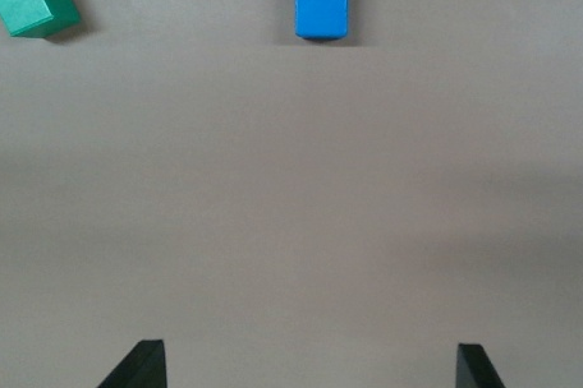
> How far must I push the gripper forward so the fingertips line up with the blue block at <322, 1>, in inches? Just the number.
12.6
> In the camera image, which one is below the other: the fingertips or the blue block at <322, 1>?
the fingertips
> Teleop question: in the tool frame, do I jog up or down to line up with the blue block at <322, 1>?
up
